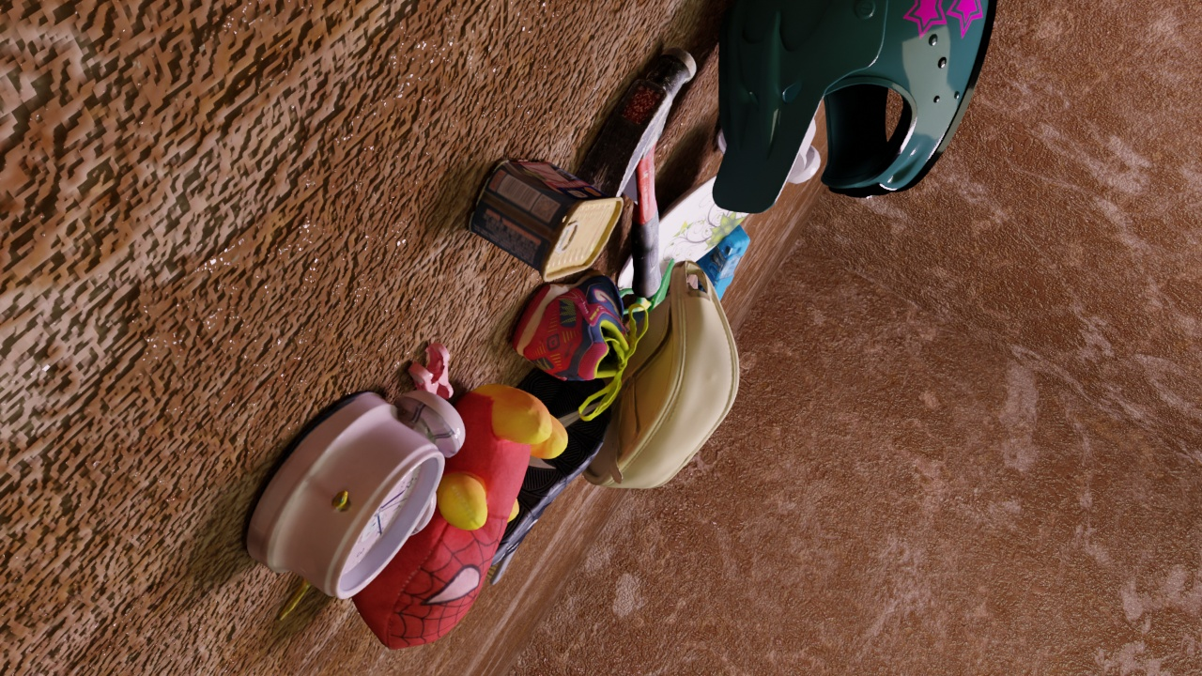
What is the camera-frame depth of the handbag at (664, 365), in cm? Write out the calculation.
Opposite edges: (696, 262), (594, 484)
Physical span parallel to the image plane ≈ 24.8 cm
Span in the image = √((696 − 594)² + (484 − 262)²) = 244 px
Focal length ≈ 860 px
Depth = focal length × physical span / span in the image = 860 × 24.8 / 244 = 87.4 cm
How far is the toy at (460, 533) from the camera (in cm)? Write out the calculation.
Opposite edges: (531, 394), (383, 644)
Physical span parallel to the image plane ≈ 22.6 cm
Span in the image = √((531 − 383)² + (644 − 394)²) = 291 px
Depth = focal length × physical span / span in the image = 860 × 22.6 / 291 = 66.8 cm
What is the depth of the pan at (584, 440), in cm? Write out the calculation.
Opposite edges: (626, 334), (491, 582)
Physical span parallel to the image plane ≈ 34.4 cm
Span in the image = √((626 − 491)² + (582 − 334)²) = 282 px
Depth = focal length × physical span / span in the image = 860 × 34.4 / 282 = 104.9 cm
